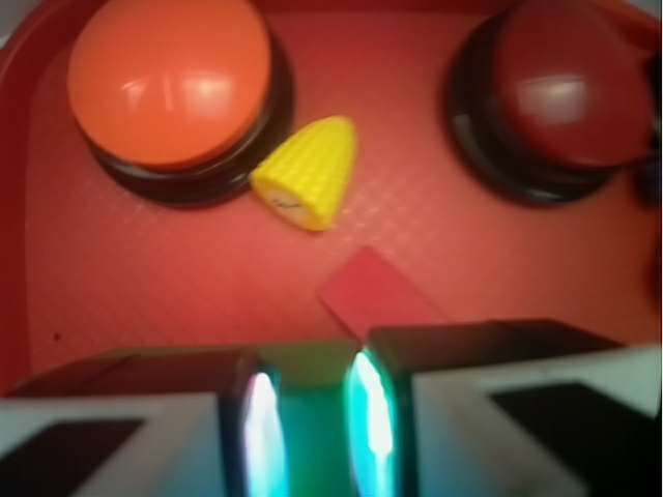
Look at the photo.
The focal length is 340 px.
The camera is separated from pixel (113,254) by 139 mm.
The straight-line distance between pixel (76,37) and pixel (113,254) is 100 mm.
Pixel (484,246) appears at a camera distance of 144 mm.
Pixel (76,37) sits 140 mm from the camera.
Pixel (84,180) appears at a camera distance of 139 mm.
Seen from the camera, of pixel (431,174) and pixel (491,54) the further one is pixel (431,174).
